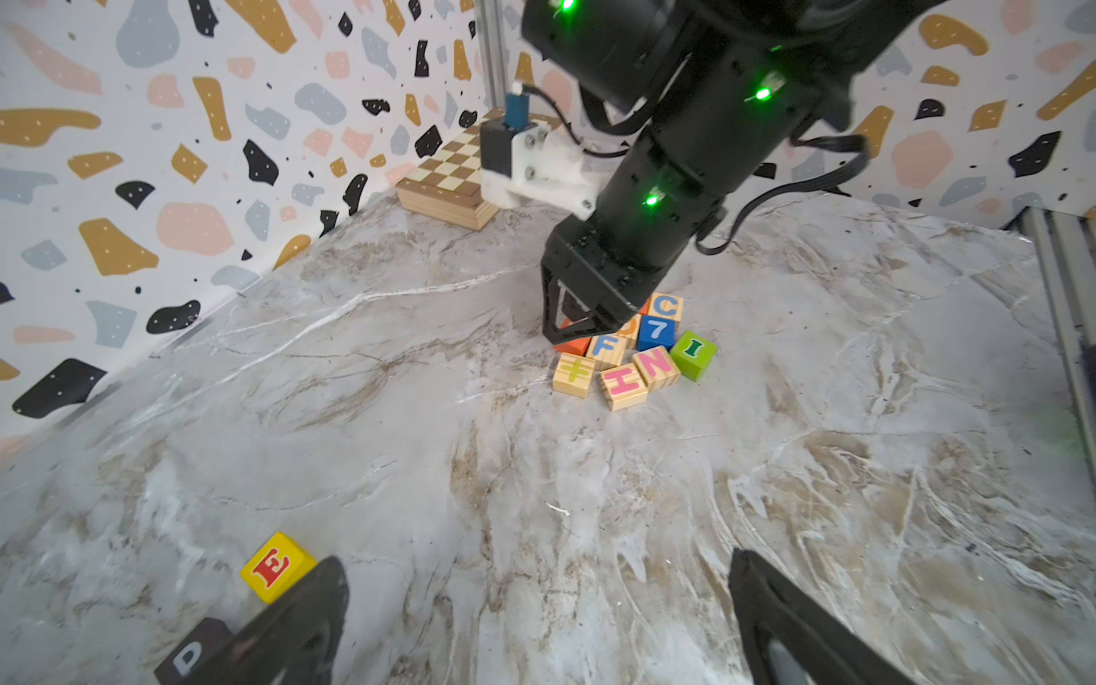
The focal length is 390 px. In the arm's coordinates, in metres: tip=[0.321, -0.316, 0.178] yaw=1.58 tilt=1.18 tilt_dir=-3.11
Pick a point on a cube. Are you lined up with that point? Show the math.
Cube: at (656, 329)
Where the gripper would land if lowered straight down: (557, 652)
Gap right in the picture: about 0.095 m
Gap up in the picture: about 0.215 m
Picture right, in the arm's axes = (cos(yaw), sin(yaw)) = (cos(1.58), sin(1.58)) = (-0.009, 1.000)
Picture up, in the arm's axes = (-sin(yaw), cos(yaw)) = (-1.000, -0.009)
Move = gap right * picture right + gap up * picture up = 0.095 * (-0.009, 1.000) + 0.215 * (-1.000, -0.009) = (-0.216, 0.093) m
New position = tip + move = (0.321, -0.316) + (-0.216, 0.093) = (0.105, -0.223) m
Length of the move = sqrt((-0.216)^2 + 0.093^2) = 0.235 m
Lined up (within 0.02 m)? 0.235 >= 0.02, so no
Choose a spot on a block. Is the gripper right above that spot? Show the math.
Block: at (279, 564)
Where the gripper would land if lowered straight down: (557, 652)
Gap right in the picture: about -0.170 m
Gap up in the picture: about 0.042 m
Picture right, in the arm's axes = (cos(yaw), sin(yaw)) = (cos(1.58), sin(1.58)) = (-0.009, 1.000)
Picture up, in the arm's axes = (-sin(yaw), cos(yaw)) = (-1.000, -0.009)
Move = gap right * picture right + gap up * picture up = -0.170 * (-0.009, 1.000) + 0.042 * (-1.000, -0.009) = (-0.040, -0.170) m
New position = tip + move = (0.321, -0.316) + (-0.040, -0.170) = (0.281, -0.486) m
Length of the move = sqrt((-0.040)^2 + (-0.170)^2) = 0.175 m
Lined up (within 0.02 m)? 0.175 >= 0.02, so no
